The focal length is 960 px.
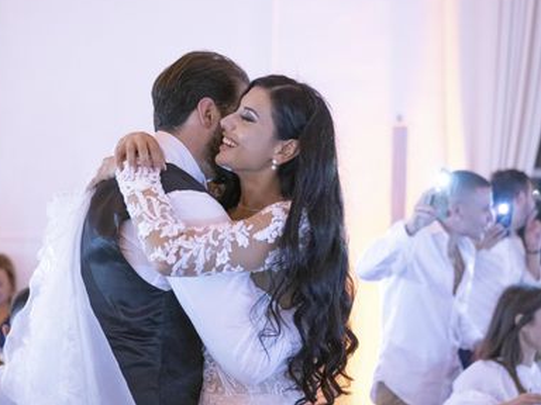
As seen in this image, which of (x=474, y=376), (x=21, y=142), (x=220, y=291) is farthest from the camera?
(x=21, y=142)

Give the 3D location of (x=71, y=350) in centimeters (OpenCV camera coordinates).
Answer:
(-39, 29, 189)

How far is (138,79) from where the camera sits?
5.46 m

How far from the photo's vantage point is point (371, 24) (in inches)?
216

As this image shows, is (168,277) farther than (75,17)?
No

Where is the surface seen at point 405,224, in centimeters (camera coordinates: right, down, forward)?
(53, 9, 374)

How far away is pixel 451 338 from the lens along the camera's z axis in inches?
151

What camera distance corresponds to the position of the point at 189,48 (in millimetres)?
5518

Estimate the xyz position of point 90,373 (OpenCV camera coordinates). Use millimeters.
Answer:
(-351, 334, 1871)

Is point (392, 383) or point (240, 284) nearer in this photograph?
point (240, 284)

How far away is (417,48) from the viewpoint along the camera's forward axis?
5.55 meters

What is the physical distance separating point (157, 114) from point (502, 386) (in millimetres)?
1783

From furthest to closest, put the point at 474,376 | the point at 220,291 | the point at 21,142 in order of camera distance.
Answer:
the point at 21,142
the point at 474,376
the point at 220,291

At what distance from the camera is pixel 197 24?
547 cm

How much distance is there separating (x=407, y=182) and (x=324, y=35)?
96 centimetres

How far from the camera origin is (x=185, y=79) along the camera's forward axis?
2.06 meters

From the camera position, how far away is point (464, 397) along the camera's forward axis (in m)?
3.19

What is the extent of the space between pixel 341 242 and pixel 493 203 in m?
2.96

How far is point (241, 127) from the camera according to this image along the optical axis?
79.6 inches

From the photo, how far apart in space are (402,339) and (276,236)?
203cm

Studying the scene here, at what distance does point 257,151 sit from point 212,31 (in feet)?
11.7

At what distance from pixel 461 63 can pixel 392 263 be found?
2.10 m

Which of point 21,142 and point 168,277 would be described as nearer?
point 168,277
